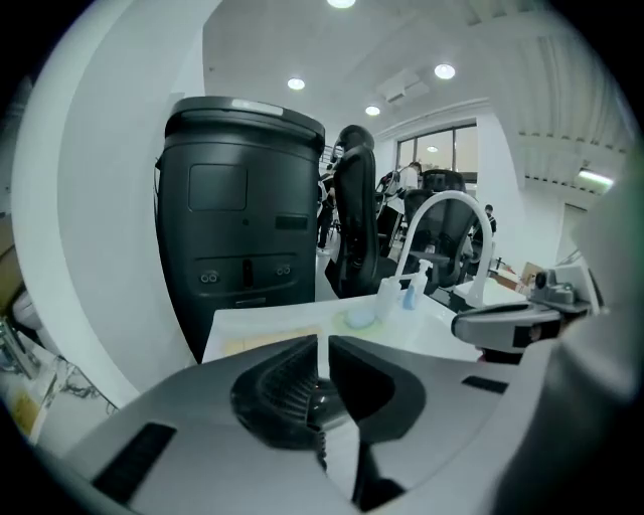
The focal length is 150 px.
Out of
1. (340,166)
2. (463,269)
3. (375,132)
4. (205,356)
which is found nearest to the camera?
(205,356)

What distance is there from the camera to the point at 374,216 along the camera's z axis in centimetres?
59.6

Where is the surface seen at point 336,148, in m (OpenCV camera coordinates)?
(0.073, -0.558, 0.661)

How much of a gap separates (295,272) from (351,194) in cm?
44.0

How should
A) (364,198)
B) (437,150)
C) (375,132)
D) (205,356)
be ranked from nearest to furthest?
1. (205,356)
2. (364,198)
3. (437,150)
4. (375,132)

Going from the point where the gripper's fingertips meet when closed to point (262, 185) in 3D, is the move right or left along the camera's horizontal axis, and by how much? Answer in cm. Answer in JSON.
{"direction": "left", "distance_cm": 18.1}

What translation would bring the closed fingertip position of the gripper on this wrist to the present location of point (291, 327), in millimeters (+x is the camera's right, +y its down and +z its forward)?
(-81, 108, 229)

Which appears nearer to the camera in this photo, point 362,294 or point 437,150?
point 362,294

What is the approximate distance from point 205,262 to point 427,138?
7.463 meters

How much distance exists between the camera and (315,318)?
379 mm

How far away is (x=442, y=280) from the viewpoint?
38.50 inches

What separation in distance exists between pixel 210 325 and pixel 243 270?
0.756ft

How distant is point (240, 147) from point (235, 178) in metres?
0.090

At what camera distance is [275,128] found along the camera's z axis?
344mm

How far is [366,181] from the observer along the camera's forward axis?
0.522 metres

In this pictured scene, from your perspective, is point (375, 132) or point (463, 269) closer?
point (463, 269)

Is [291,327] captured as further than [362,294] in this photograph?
No

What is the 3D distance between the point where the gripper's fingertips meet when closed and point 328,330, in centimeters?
27.4

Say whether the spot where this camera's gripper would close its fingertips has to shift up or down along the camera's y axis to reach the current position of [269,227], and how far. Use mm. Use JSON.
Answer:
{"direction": "up", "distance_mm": 151}

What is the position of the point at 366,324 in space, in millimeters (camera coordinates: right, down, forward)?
(119, 173, 377)

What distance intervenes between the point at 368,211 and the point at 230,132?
0.541 meters

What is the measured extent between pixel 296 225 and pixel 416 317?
50.5 cm

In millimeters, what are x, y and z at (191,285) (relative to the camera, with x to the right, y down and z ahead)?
(-396, 79, 376)

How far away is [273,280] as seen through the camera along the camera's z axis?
19.96 inches

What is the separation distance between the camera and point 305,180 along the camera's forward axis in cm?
48.1

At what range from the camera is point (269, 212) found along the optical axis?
0.435 m

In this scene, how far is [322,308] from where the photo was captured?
1.347ft
